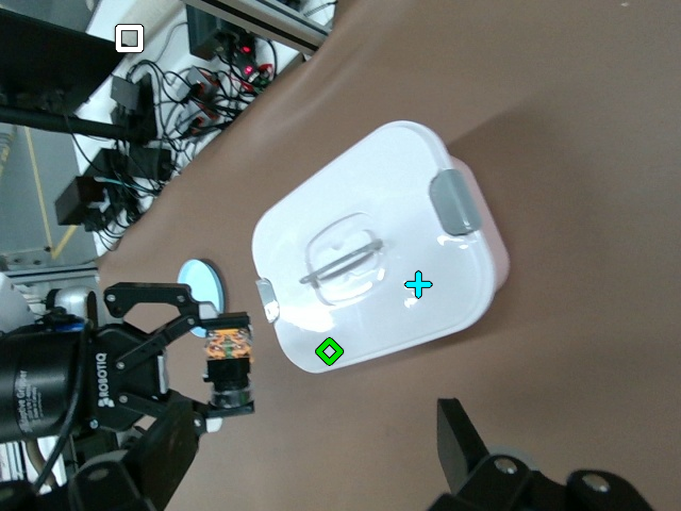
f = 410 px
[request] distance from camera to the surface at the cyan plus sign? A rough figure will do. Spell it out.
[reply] Four hundred thirty-eight millimetres
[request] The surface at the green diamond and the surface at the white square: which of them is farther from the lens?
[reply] The surface at the white square
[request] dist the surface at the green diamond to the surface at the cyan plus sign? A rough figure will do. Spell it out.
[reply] One hundred sixty millimetres
